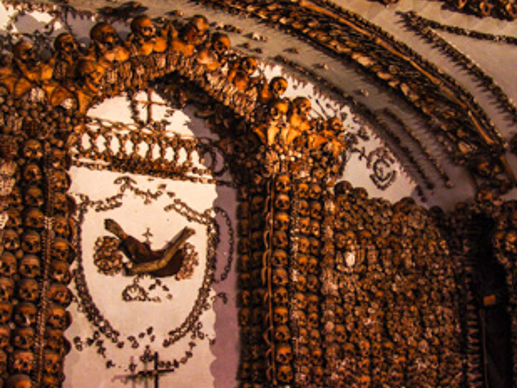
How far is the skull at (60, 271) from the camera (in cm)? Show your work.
Edges: (59, 260), (59, 283)
Actual span ≈ 20.1 cm
Span in the image = 283 - 260 = 23 px
Focal length ≈ 700 px
Distance = focal length · actual span / span in the image = 700 · 20.1 / 23 = 611.7 cm
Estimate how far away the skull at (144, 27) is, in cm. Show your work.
Edges: (130, 28), (155, 28)
Actual span ≈ 24.5 cm
Span in the image = 155 - 130 = 25 px
Distance = focal length · actual span / span in the image = 700 · 24.5 / 25 = 686.0 cm
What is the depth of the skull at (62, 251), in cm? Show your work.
Edges: (62, 238), (62, 261)
Actual span ≈ 20.3 cm
Span in the image = 261 - 238 = 23 px
Distance = focal length · actual span / span in the image = 700 · 20.3 / 23 = 617.8 cm
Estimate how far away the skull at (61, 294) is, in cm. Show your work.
Edges: (64, 284), (64, 308)
Actual span ≈ 20.9 cm
Span in the image = 308 - 284 = 24 px
Distance = focal length · actual span / span in the image = 700 · 20.9 / 24 = 609.6 cm
